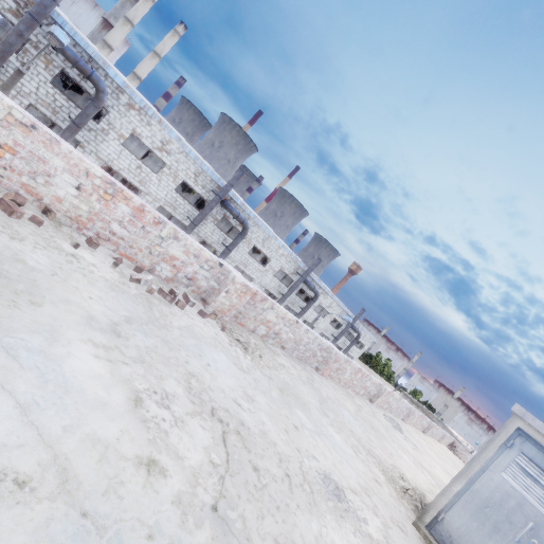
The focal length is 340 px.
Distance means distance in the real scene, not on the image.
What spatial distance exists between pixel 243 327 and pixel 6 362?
202 inches

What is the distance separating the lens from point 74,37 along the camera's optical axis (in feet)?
58.9

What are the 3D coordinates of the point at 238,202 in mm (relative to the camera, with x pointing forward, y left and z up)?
(27799, 2692, 5668)

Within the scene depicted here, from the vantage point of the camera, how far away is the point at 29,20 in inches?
637

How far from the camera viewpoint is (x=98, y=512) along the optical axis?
1661 mm

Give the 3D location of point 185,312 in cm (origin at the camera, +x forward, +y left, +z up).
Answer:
(505, 127, -60)

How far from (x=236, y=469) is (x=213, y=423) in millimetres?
457

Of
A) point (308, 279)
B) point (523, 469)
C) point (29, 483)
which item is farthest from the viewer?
point (308, 279)

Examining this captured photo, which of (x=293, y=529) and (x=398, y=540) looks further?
(x=398, y=540)

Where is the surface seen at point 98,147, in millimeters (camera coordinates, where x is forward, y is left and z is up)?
(21244, 10634, 7663)

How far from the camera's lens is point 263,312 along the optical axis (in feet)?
23.2

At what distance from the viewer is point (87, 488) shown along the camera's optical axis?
67.7 inches

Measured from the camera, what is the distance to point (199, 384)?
3511 mm

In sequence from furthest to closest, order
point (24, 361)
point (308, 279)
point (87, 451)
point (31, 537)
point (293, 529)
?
1. point (308, 279)
2. point (293, 529)
3. point (24, 361)
4. point (87, 451)
5. point (31, 537)

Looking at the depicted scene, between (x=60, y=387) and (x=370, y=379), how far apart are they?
36.0 feet

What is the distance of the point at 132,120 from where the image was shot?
2139 cm

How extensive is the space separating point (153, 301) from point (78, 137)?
67.5ft

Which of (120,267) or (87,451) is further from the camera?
(120,267)

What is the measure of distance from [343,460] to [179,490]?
3484 mm

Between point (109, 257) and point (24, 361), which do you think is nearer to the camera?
point (24, 361)

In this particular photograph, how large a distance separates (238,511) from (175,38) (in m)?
88.3

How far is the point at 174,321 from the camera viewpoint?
443 centimetres

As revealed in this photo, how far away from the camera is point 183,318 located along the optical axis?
4795mm
